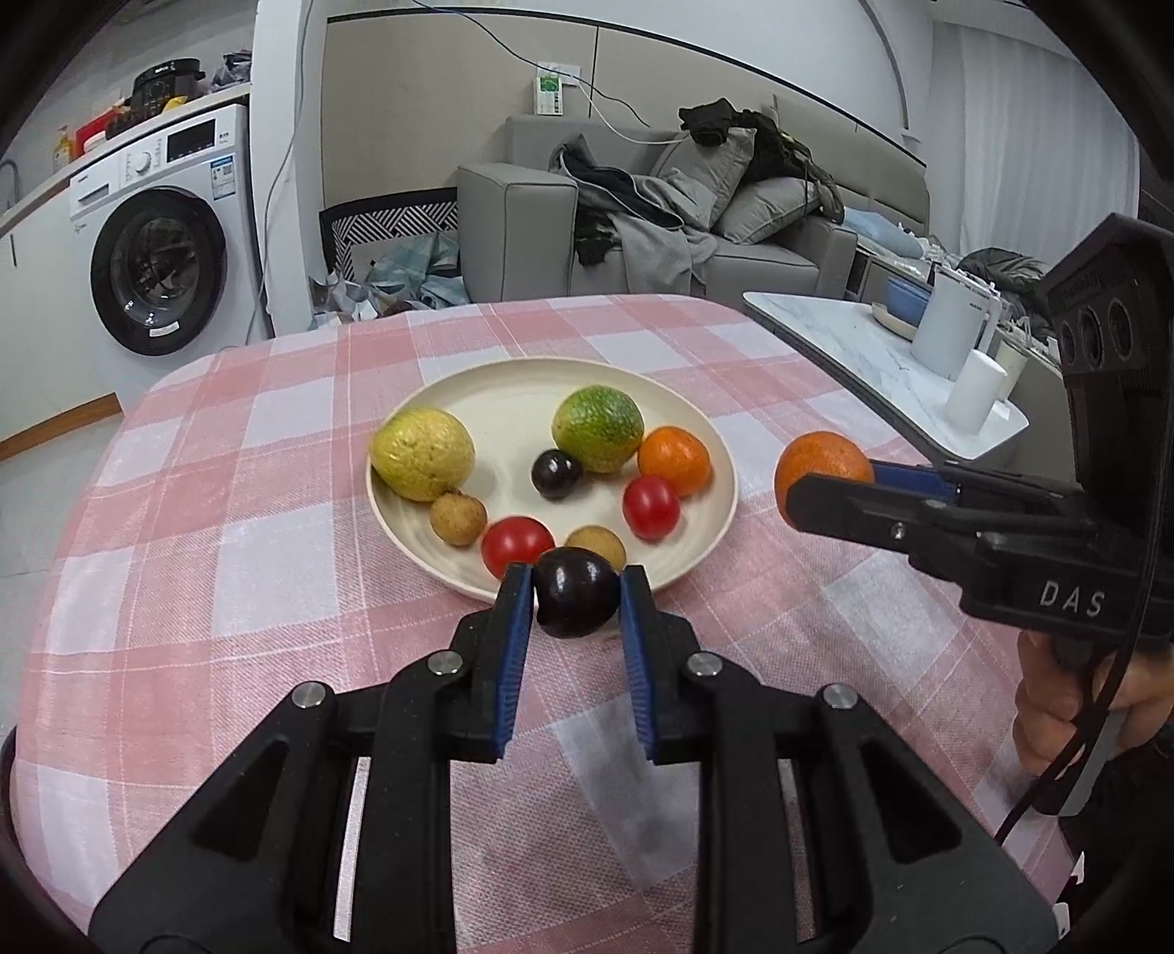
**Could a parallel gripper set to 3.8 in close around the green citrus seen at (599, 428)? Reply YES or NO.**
YES

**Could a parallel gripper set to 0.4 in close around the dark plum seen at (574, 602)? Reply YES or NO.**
NO

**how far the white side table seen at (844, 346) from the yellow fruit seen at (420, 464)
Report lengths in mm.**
819 mm

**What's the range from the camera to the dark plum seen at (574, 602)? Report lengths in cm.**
11.0 cm

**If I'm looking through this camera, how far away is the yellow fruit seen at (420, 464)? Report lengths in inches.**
7.9 in

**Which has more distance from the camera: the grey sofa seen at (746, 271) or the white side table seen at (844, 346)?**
the grey sofa

